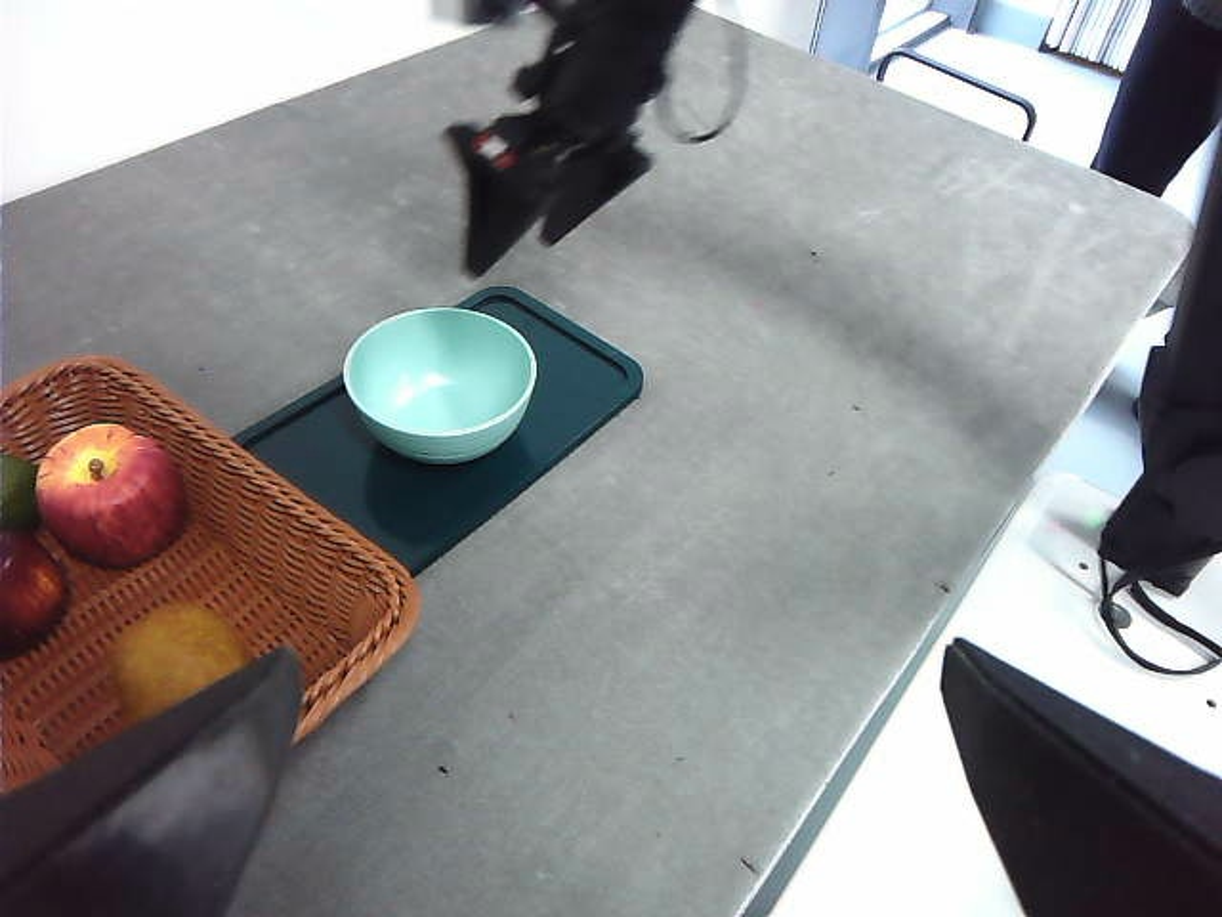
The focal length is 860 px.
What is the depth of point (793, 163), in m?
0.903
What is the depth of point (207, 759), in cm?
9.8
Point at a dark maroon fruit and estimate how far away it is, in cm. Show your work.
Pixel: (23, 583)
Opposite edges: (34, 532), (34, 640)
Size in pixels = 640 - 532 = 108 px
True size: about 5.5 cm
Distance = focal length * true size / size in pixels = 860 * 5.5 / 108 = 43.8 cm
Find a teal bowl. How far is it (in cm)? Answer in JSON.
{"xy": [442, 379], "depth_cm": 61.4}
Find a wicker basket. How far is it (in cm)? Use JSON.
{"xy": [289, 554], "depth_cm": 47.8}
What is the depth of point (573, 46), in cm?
46.2
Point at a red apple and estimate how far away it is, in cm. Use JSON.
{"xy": [107, 490], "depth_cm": 45.3}
